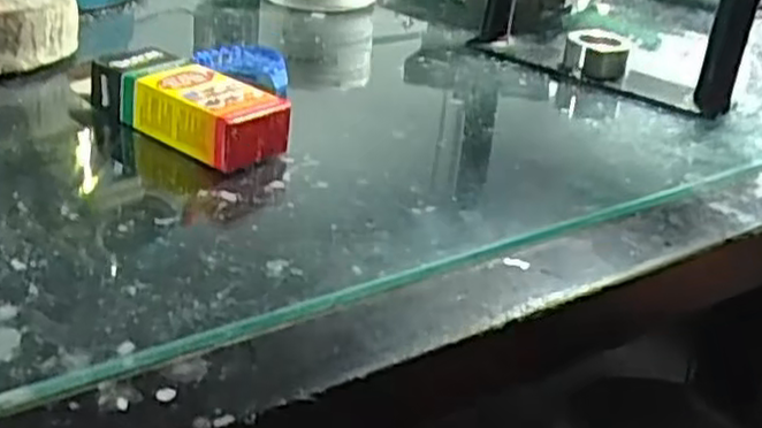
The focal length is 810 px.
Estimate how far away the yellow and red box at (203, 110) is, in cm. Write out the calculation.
Edges: (90, 67), (289, 146)
Actual span ≈ 10.0 cm
Span in pixels = √((289 − 90)² + (146 − 67)²) = 214 px
Depth = focal length × actual span / span in pixels = 810 × 10.0 / 214 = 37.9 cm
